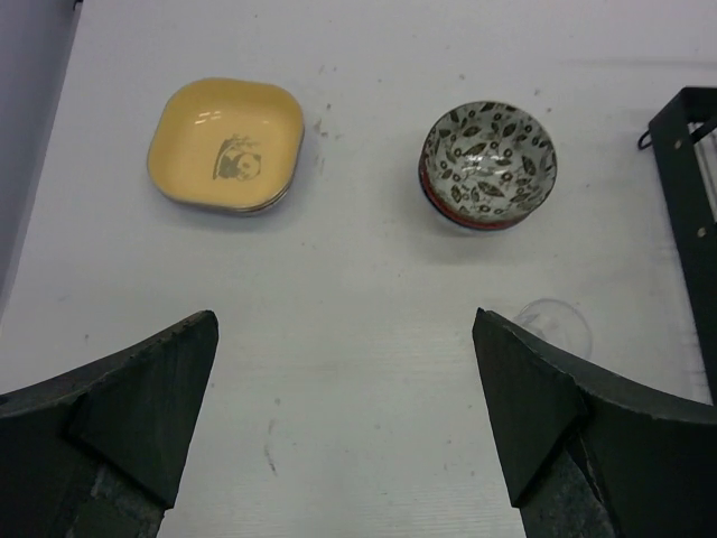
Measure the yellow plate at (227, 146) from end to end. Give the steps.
Real size ≈ 14.3 cm
Edge pixels: (156, 132), (297, 154)
Apparent size = √((297 − 156)² + (154 − 132)²) = 143 px
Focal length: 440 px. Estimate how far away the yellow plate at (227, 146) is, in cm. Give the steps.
Depth = focal length × real size ÷ apparent size = 440 × 14.3 ÷ 143 = 44.0 cm
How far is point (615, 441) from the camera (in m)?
0.072
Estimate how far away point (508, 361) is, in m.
0.117
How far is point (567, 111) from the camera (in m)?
0.506
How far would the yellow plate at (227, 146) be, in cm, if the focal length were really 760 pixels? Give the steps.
Depth = focal length × real size ÷ apparent size = 760 × 14.3 ÷ 143 = 76.0 cm
